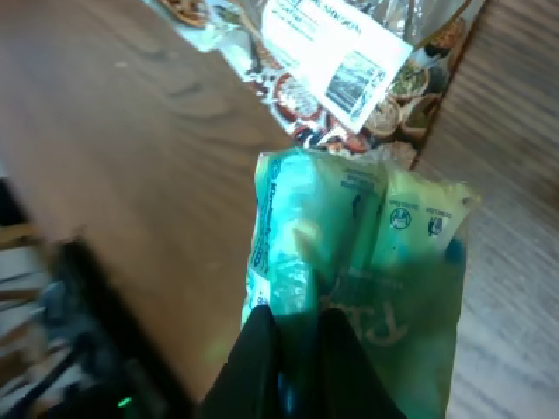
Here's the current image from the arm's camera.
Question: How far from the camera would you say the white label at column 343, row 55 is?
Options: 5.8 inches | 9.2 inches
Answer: 5.8 inches

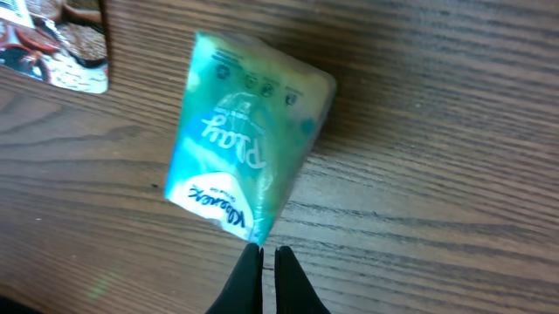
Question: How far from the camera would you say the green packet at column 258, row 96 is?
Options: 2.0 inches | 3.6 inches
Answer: 3.6 inches

